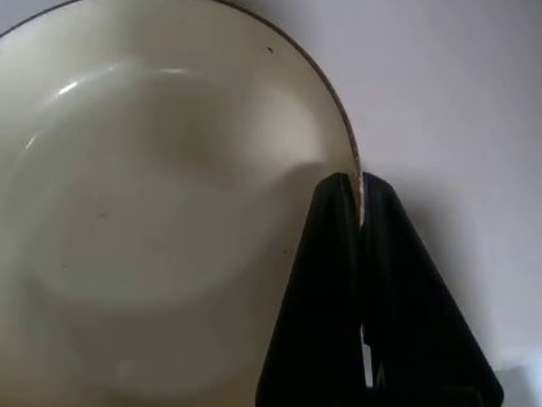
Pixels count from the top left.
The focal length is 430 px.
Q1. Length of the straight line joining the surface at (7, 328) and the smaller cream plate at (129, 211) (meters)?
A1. 0.058 m

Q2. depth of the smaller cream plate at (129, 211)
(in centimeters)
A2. 16.3 cm

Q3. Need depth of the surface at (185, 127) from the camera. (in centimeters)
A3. 16.1 cm

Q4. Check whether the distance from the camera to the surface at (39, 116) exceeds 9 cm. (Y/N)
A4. Y

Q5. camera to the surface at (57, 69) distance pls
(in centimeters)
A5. 16.6 cm

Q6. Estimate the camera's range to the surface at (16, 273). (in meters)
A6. 0.168 m

